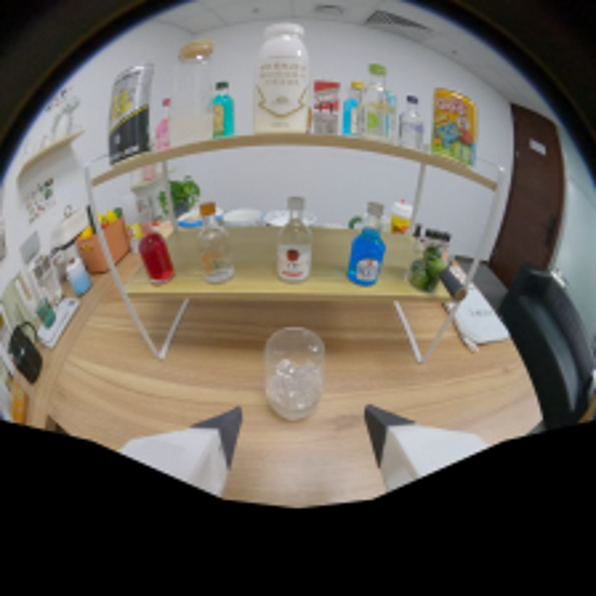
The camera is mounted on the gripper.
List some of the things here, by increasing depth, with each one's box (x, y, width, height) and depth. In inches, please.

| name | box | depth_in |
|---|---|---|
| clear glass bottle | [399, 96, 24, 56] | 8.7 |
| clear glass bottle | [157, 98, 13, 54] | 8.9 |
| red liquid bottle | [138, 226, 38, 59] | 9.4 |
| clear glass bottle | [277, 197, 34, 85] | 9.5 |
| blue liquid bottle | [346, 202, 40, 85] | 9.7 |
| clear glass bottle | [197, 202, 37, 80] | 9.8 |
| clear glass cup | [266, 327, 59, 93] | 11.5 |
| two-tier wooden shelf rack | [85, 133, 421, 226] | 13.6 |

